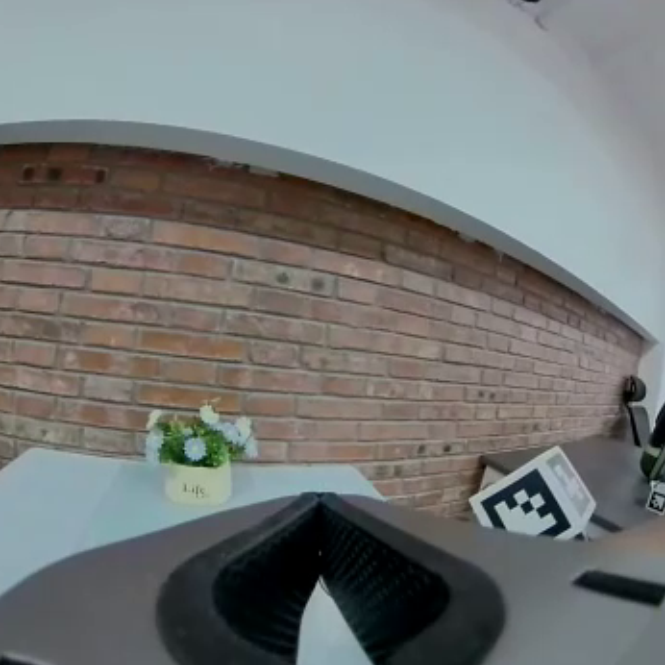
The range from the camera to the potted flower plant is 43.5cm.
